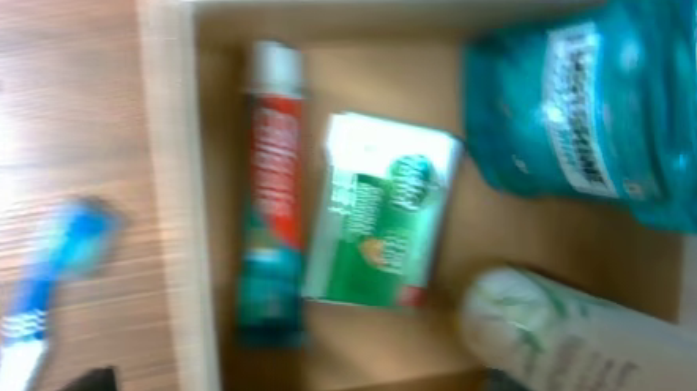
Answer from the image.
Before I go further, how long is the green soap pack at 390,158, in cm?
Probably 8.5 cm.
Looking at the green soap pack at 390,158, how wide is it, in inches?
Approximately 2.3 in.
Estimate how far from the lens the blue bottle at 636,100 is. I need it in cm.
Close to 15.3 cm.
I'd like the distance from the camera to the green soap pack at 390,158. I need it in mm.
It's roughly 233 mm from the lens.
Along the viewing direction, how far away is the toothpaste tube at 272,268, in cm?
Roughly 24.3 cm from the viewpoint.
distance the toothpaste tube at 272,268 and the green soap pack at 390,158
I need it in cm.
Straight line: 7.5 cm.
